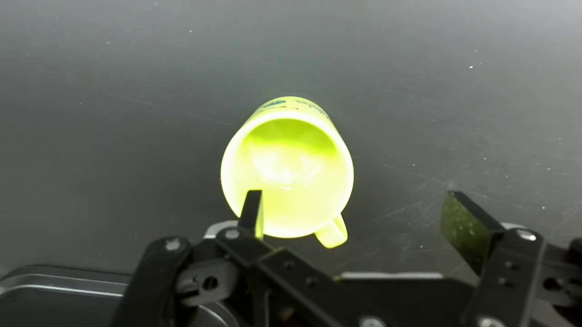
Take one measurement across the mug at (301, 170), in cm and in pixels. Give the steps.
Actual size ≈ 8.3 cm
Edges: (221, 162), (353, 176)
Size in pixels = √((353 − 221)² + (176 − 162)²) = 133 px
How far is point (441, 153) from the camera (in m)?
0.31
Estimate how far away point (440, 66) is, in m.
0.28
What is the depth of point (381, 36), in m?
0.28
